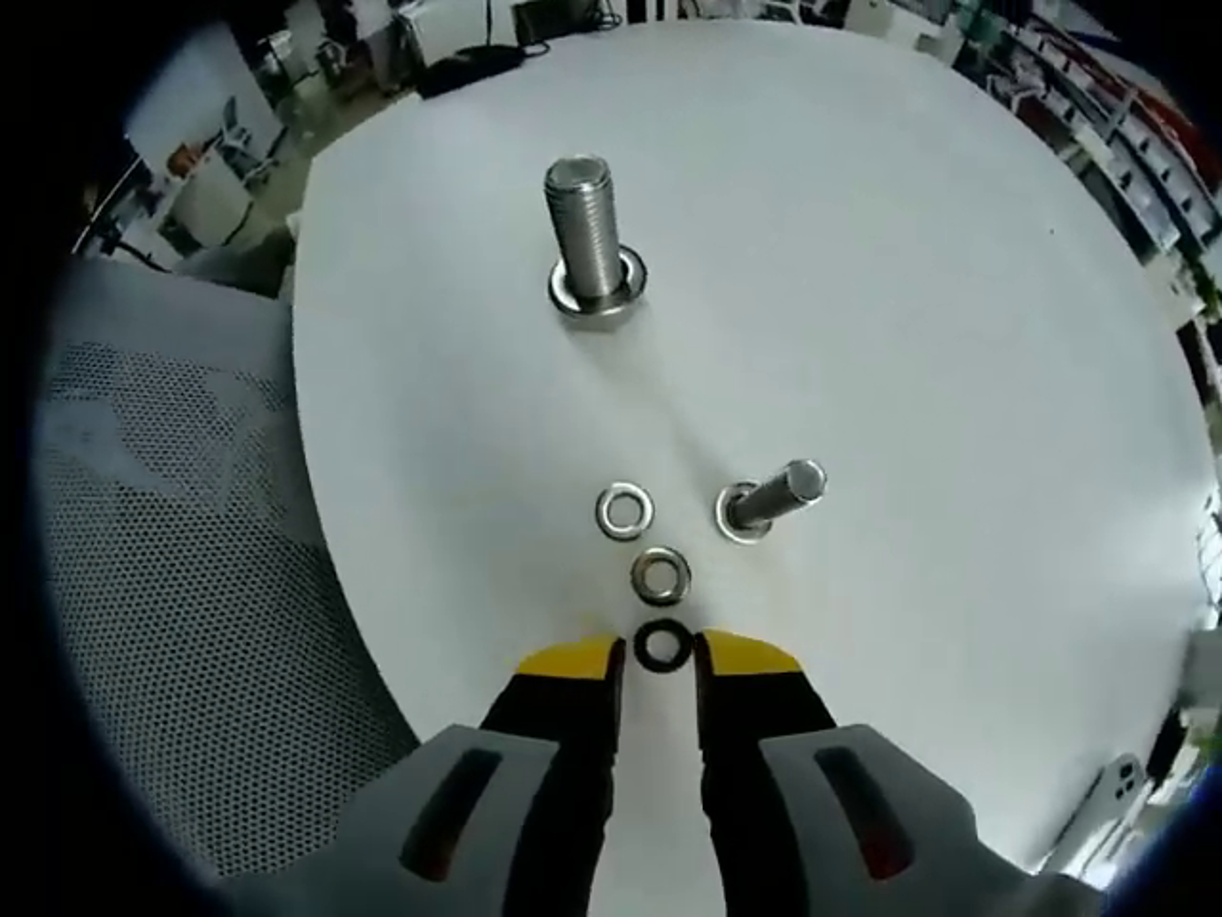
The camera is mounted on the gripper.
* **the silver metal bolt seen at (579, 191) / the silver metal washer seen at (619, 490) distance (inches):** 4
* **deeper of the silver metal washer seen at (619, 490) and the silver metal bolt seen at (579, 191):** silver metal washer
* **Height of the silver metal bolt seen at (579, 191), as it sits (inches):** 3
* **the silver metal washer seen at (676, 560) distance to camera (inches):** 5
